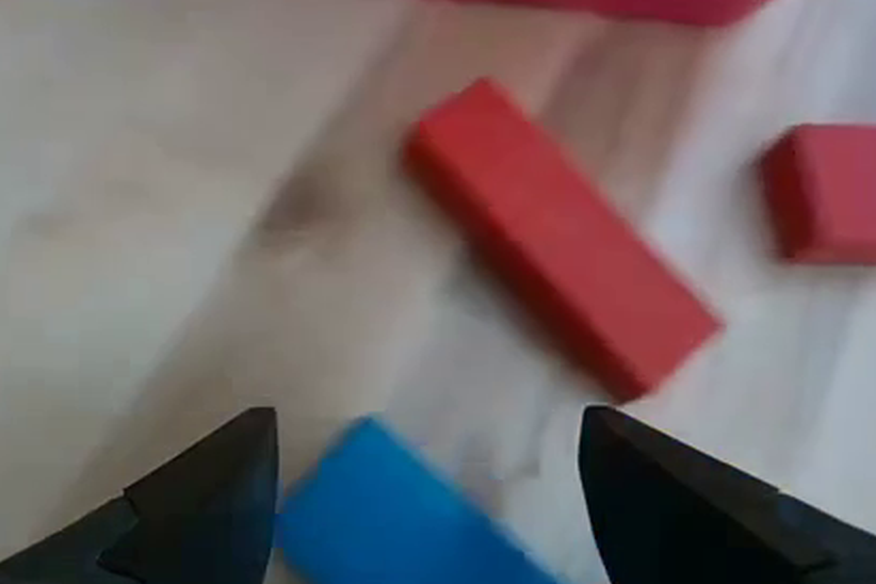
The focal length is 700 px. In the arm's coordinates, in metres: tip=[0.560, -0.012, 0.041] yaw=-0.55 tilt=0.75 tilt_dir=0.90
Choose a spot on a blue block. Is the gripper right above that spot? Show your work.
Blue block: pixel (448, 572)
Spot straight below the gripper: (403, 463)
Error right in the image ≈ 0.008 m
Error up in the image ≈ -0.019 m
Image right, in the arm's axes = (cos(yaw), sin(yaw)) = (cos(-0.55), sin(-0.55)) = (0.853, -0.523)
Image up, in the arm's axes = (-sin(yaw), cos(yaw)) = (0.523, 0.853)
Move = error right * image right + error up * image up = 0.008 * (0.853, -0.523) + (-0.019) * (0.523, 0.853) = (-0.003, -0.020) m
New position = tip + move = (0.560, -0.012) + (-0.003, -0.020) = (0.557, -0.032) m
Length of the move = sqrt((-0.003)^2 + (-0.020)^2) = 0.02022 m
Lined up (within 0.02 m)? 0.02022 >= 0.02, so no
